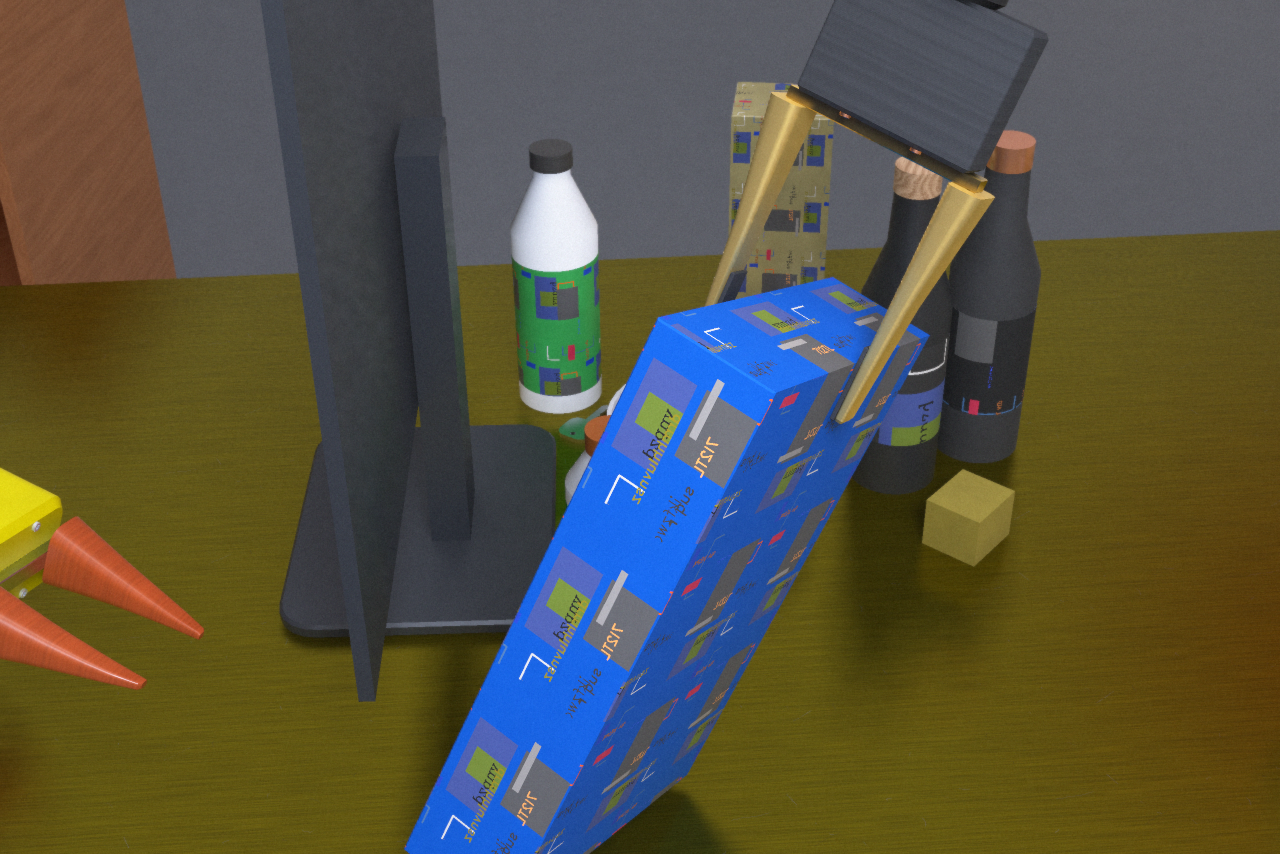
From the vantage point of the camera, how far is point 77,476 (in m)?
1.137

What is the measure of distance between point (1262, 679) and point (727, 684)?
340mm

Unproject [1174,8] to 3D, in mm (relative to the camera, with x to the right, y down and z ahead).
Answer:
(1337, -1047, 4065)

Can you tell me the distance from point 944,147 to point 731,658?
289 mm

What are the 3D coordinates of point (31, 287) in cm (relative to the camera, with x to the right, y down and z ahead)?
(-51.2, -11.7, 136.8)

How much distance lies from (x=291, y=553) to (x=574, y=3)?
3296mm

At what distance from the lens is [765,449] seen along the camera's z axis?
646 millimetres

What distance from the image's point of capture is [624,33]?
3949mm

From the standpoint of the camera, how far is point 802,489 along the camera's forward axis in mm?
738

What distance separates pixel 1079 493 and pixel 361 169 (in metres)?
0.568

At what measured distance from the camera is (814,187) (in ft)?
3.941

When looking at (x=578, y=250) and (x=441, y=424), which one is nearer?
(x=441, y=424)

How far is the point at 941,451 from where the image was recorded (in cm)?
115.3

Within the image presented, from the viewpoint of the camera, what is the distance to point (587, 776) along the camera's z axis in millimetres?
700

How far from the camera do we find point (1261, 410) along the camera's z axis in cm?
119.5

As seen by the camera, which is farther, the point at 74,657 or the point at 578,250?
the point at 578,250

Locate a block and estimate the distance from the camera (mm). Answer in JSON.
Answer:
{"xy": [968, 517], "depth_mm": 1030}

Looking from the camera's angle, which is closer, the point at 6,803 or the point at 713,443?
the point at 713,443
